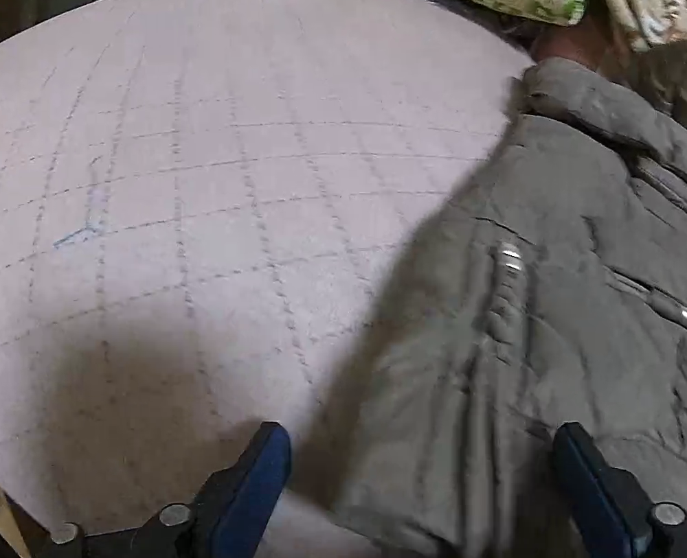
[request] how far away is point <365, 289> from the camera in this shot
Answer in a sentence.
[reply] Point <365, 289> sits 6 inches from the camera.
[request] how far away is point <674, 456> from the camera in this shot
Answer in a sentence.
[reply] Point <674, 456> sits 4 inches from the camera.
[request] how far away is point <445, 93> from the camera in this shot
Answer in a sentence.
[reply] Point <445, 93> sits 13 inches from the camera.
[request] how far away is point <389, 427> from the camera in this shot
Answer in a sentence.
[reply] Point <389, 427> sits 4 inches from the camera.
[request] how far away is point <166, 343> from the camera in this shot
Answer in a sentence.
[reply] Point <166, 343> sits 5 inches from the camera.
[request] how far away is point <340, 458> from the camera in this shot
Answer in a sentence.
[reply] Point <340, 458> sits 5 inches from the camera.
